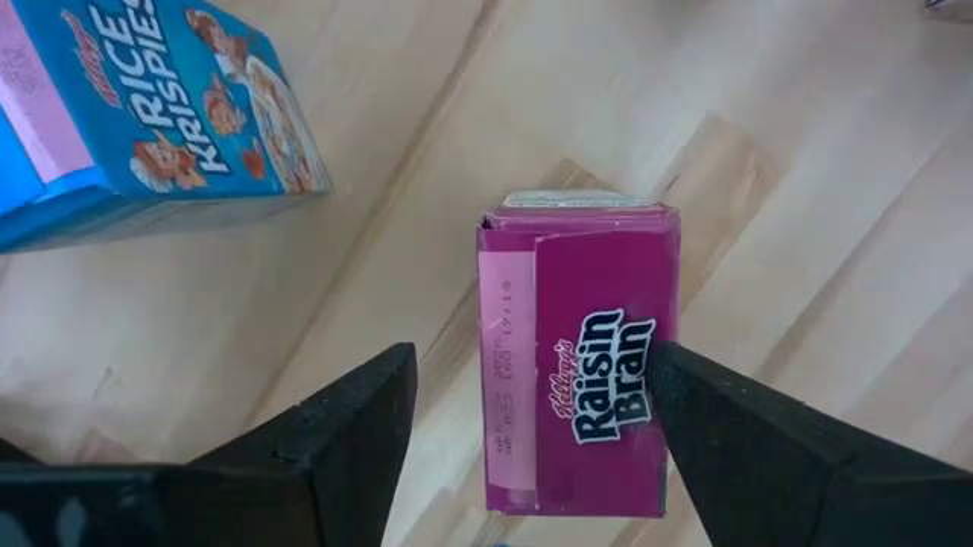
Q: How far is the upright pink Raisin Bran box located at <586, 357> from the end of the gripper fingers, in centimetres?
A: 1.3 cm
